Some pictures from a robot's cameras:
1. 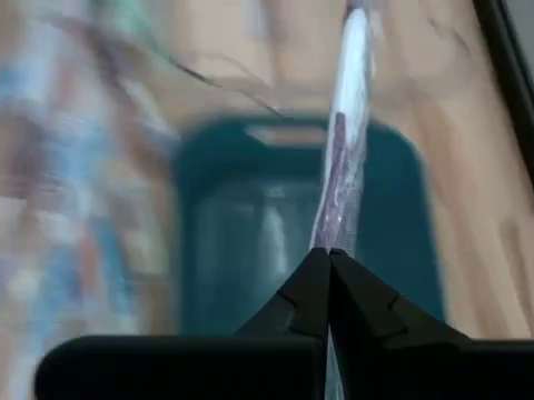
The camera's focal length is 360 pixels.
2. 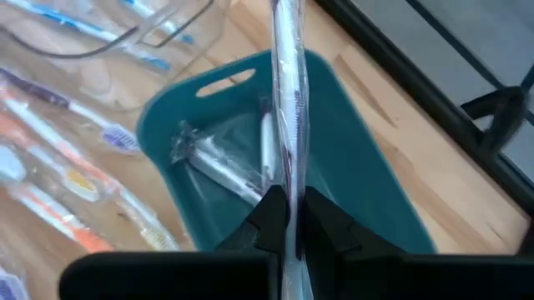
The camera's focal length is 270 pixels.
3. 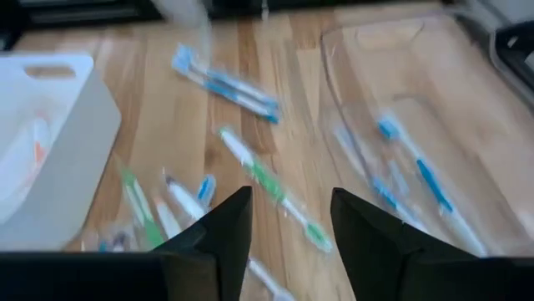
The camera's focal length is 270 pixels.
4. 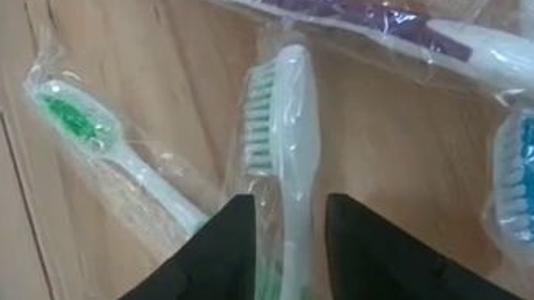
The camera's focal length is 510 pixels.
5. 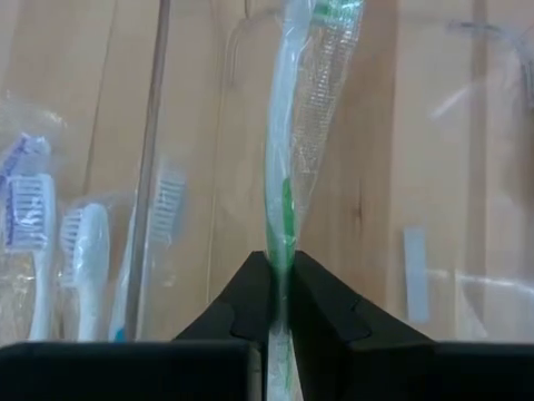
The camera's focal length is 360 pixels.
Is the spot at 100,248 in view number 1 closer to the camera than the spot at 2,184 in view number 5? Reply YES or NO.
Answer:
NO
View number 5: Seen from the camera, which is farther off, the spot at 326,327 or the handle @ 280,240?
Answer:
handle @ 280,240
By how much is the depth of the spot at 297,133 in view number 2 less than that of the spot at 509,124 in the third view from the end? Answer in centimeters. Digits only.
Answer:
21.6
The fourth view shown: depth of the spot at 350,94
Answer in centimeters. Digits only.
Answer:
12.7
